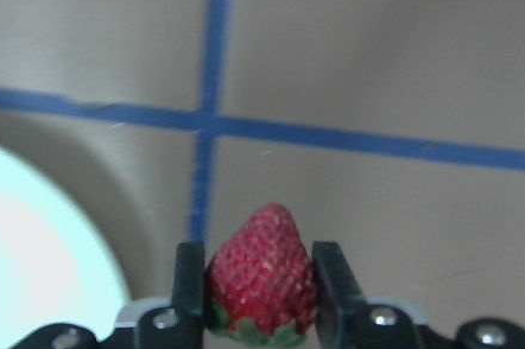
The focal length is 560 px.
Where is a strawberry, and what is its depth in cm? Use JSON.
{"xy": [259, 275], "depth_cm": 13.9}
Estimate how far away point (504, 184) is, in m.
0.242
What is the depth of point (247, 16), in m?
0.221
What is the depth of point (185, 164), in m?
0.247
